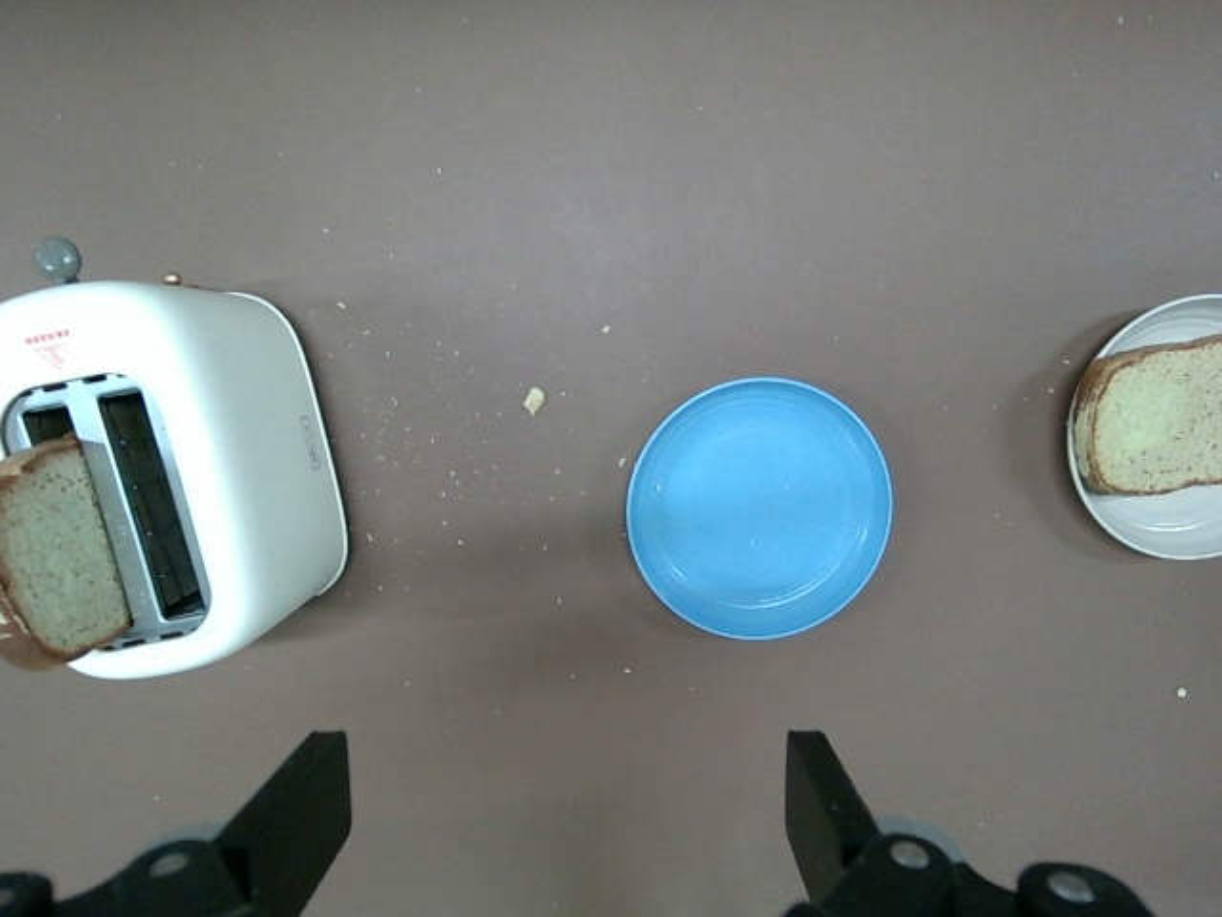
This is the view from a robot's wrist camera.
width of the blue plate at (760, 482) in scene	20 centimetres
distance from camera to the blue plate at (760, 482)	56 centimetres
direct distance the blue plate at (760, 482)–the toaster at (180, 383)	39 centimetres
depth order the toaster at (180, 383) vs the bread slice at (1148, 415) - farther	the bread slice
